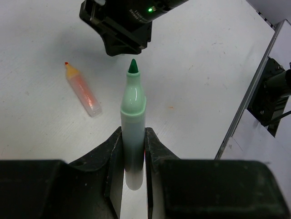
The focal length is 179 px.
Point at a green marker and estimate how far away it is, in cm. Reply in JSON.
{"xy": [132, 105], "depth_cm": 9.5}
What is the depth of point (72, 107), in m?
0.301
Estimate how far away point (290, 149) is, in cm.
46.5
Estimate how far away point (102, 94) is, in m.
0.324
